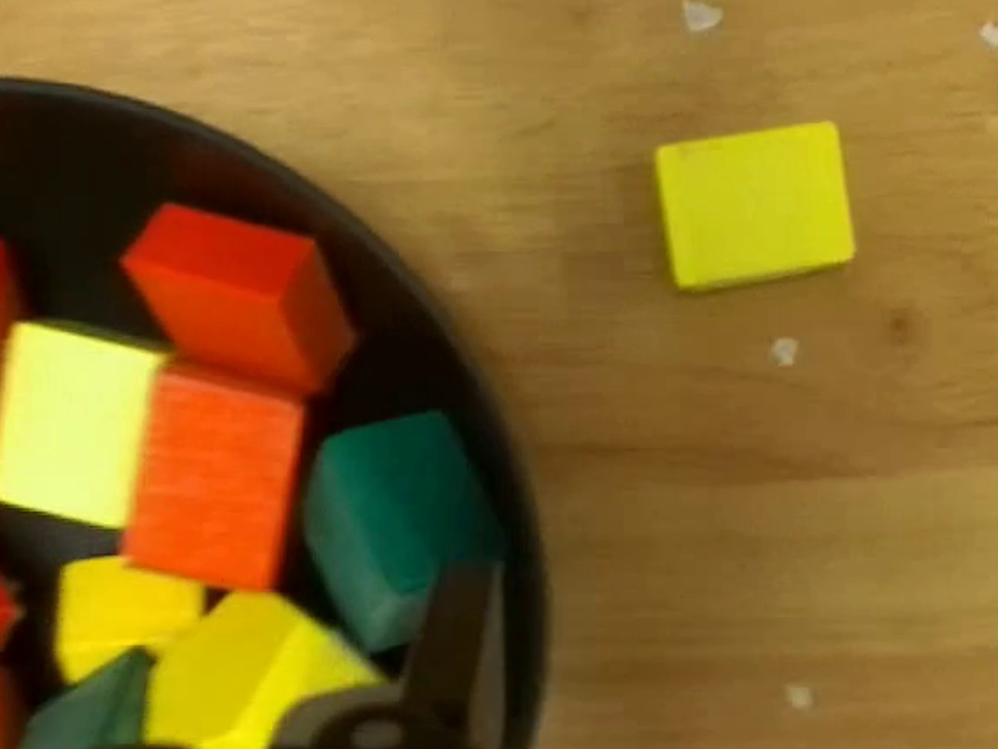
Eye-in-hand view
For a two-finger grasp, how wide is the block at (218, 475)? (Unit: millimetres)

about 27 mm

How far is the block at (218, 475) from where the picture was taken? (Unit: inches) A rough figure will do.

about 9 in

